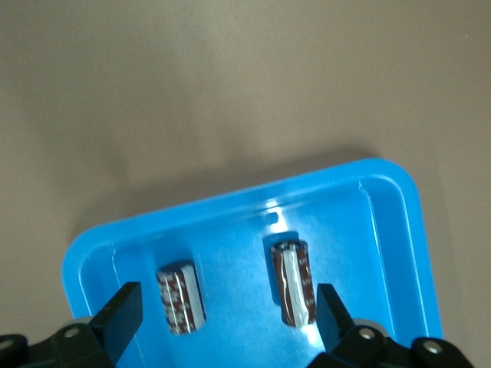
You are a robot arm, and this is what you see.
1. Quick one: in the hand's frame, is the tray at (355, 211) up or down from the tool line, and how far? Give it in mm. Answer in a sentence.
The TCP, moving up or down in the gripper's frame to center on the tray at (355, 211), needs to go 35 millimetres up.
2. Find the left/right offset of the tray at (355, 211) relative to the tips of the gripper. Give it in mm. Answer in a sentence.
The off-center distance of the tray at (355, 211) from the gripper centerline is 99 millimetres to the right.
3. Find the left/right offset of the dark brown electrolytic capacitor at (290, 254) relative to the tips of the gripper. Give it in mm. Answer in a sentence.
The off-center distance of the dark brown electrolytic capacitor at (290, 254) from the gripper centerline is 41 millimetres to the right.
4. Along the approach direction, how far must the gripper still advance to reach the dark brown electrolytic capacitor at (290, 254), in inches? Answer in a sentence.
Counting only the direction the gripper points, the dark brown electrolytic capacitor at (290, 254) is ahead of the jaw tips by 2.0 inches.
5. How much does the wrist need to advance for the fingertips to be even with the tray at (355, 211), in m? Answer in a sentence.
The remaining forward travel before the fingers are even with the tray at (355, 211) is 0.085 metres.
